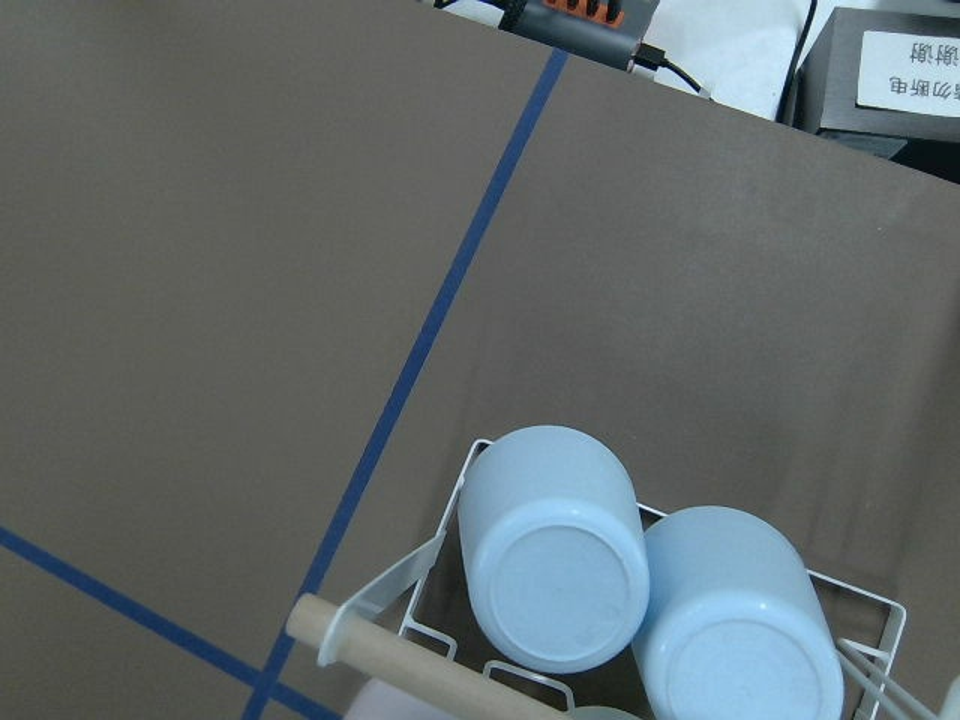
Q1. Does the light-blue cup located at (x=551, y=533) fit in 27 millimetres of space side to side? Reply YES or NO.
A1. NO

Q2. Tell me how long the light-blue cup located at (x=551, y=533) is, end to end. [mm]
A2. 89 millimetres

Q3. Camera-wise, the light-blue cup located at (x=551, y=533) or the white label, which is closer?
A3. The light-blue cup

Q4. Report the point-to-point distance between the light-blue cup located at (x=551, y=533) and the white label located at (x=908, y=71). [mm]
A4. 382 millimetres

